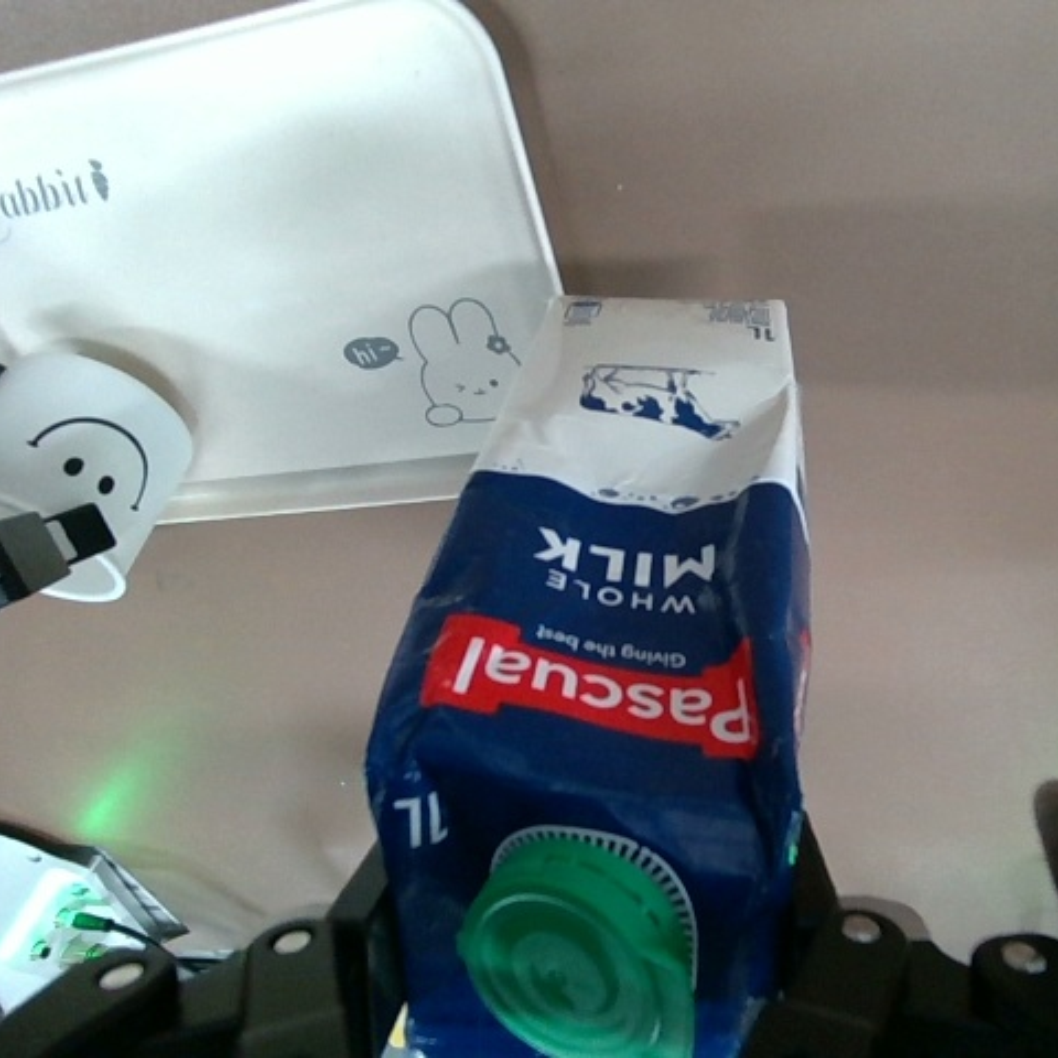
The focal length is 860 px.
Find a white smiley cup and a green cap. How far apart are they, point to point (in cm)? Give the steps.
White smiley cup: pixel (65, 435), depth ≈ 37.2 cm
Green cap: pixel (574, 946), depth ≈ 11.1 cm
Offset across the image ≈ 26.8 cm
Depth offset = 37.2 - 11.1 = 26.1 cm
Distance = sqrt(offset across the image^2 + depth offset^2) = sqrt(26.8^2 + 26.1^2) = 37.4 cm
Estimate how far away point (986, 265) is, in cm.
33.9
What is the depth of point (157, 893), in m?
0.84
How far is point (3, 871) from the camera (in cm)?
79.2
